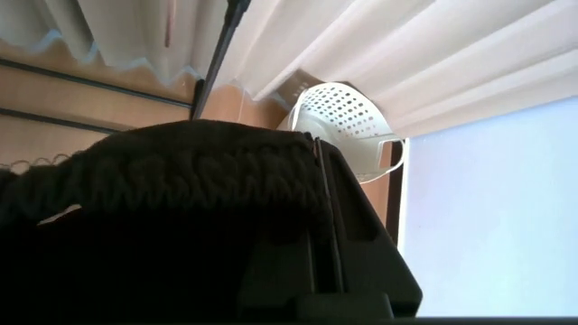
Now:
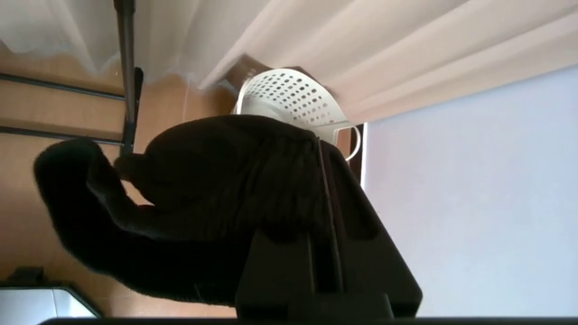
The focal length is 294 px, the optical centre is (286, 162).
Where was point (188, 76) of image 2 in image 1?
[244, 88]
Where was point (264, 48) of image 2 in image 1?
[317, 64]
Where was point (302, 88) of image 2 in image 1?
[349, 101]
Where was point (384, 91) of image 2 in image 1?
[429, 106]
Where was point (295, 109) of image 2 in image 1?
[341, 122]
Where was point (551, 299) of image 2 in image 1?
out of view
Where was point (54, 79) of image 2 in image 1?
[134, 88]
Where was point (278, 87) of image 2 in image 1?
[327, 100]
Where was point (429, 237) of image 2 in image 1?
[474, 252]
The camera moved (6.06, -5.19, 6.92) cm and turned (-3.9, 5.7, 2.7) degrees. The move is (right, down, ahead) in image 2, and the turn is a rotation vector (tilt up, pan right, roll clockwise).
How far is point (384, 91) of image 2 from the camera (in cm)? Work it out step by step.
In image 1: (429, 106)
Lens distortion: small
Corrected for the turn = (429, 106) rotated by (3.9, -5.7, -2.7) degrees = (393, 82)
Disparity in x = 393 - 384 = 9 px, too small to triangulate
Estimated depth ~ 102.1 cm
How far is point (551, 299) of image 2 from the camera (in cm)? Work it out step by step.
In image 1: out of view, so can't triangulate
Estimated depth ~ 71.9 cm
